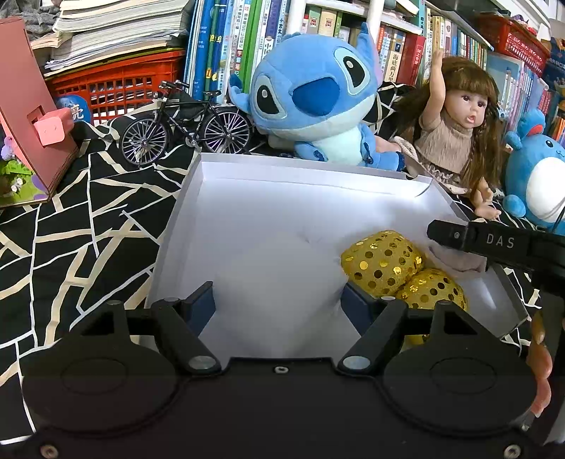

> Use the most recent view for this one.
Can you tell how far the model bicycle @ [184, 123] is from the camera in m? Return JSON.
{"answer_m": 0.31}
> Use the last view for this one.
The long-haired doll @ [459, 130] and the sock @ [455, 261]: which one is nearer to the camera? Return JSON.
{"answer": "sock"}
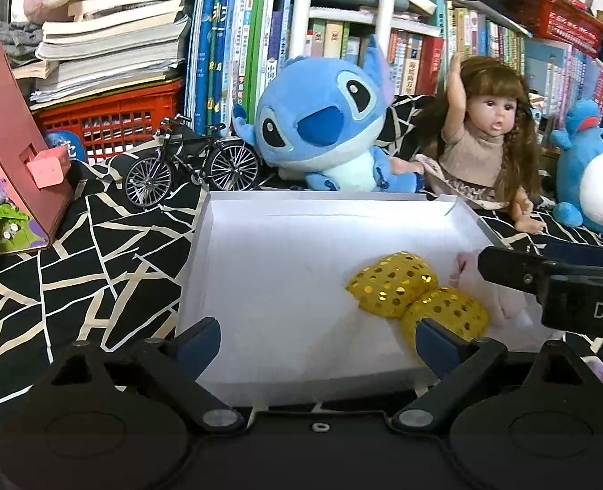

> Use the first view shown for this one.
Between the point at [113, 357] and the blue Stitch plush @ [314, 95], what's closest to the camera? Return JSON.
{"answer": "point at [113, 357]"}
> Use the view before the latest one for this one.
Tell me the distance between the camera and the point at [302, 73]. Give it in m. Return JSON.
{"answer_m": 0.23}
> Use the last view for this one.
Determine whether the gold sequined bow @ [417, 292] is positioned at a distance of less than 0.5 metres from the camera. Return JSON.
{"answer": true}
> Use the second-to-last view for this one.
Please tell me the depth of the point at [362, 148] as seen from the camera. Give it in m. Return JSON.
{"answer_m": 0.30}
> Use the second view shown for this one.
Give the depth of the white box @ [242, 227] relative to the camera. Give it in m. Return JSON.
{"answer_m": 0.35}
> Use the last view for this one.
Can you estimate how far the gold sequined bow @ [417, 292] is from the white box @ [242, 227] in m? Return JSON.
{"answer_m": 0.19}
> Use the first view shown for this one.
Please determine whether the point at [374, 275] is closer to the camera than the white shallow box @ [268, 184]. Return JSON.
{"answer": true}
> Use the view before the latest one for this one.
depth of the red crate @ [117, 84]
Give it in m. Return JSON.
{"answer_m": 0.27}
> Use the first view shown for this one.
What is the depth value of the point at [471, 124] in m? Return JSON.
{"answer_m": 0.29}
